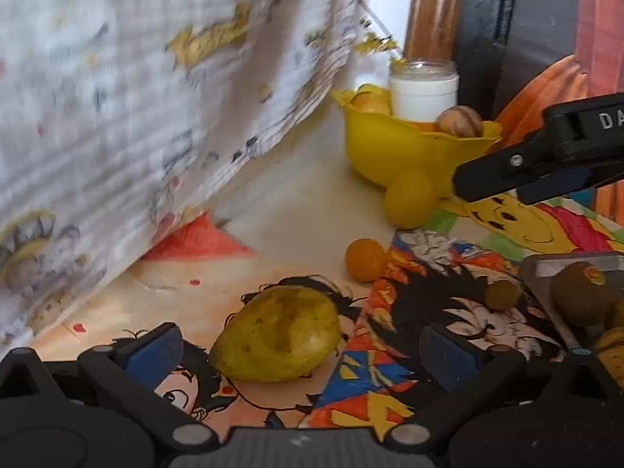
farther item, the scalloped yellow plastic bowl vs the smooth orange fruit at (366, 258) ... the scalloped yellow plastic bowl
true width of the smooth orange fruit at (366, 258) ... 0.032 m
